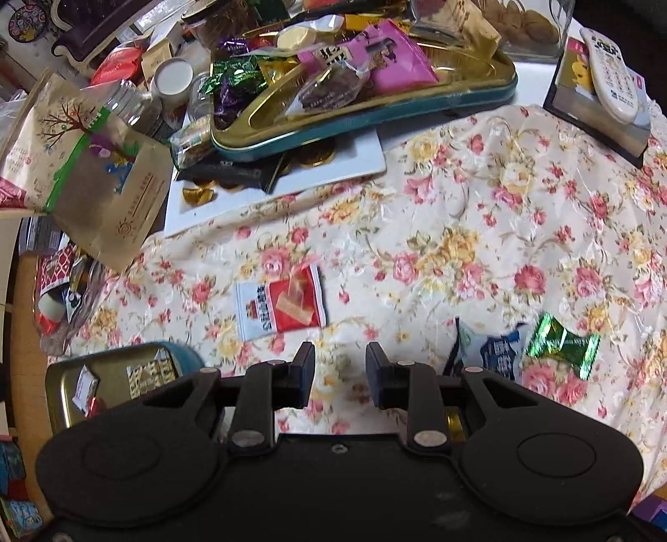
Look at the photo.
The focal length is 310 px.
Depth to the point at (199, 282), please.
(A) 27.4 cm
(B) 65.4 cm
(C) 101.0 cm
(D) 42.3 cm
A

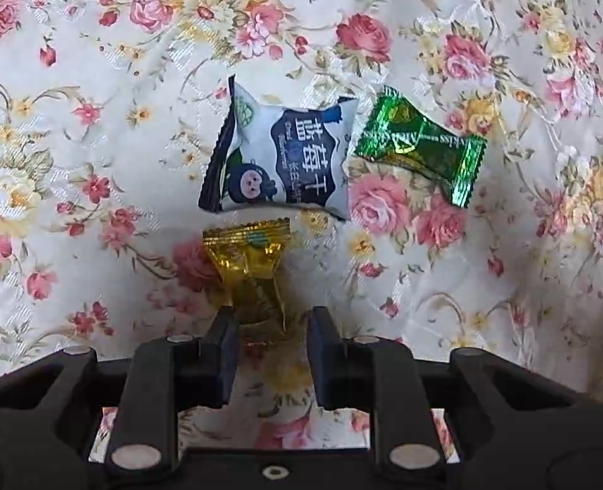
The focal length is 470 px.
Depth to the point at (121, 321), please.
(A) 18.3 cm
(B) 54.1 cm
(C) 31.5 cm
A

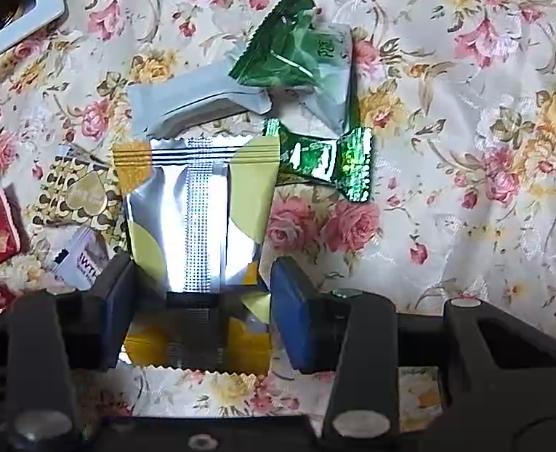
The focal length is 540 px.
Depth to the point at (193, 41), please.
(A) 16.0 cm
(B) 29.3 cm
B

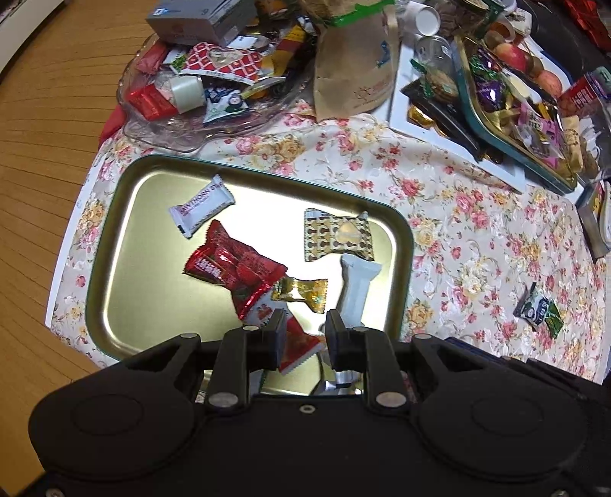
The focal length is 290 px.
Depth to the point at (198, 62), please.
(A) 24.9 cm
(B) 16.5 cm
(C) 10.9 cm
A

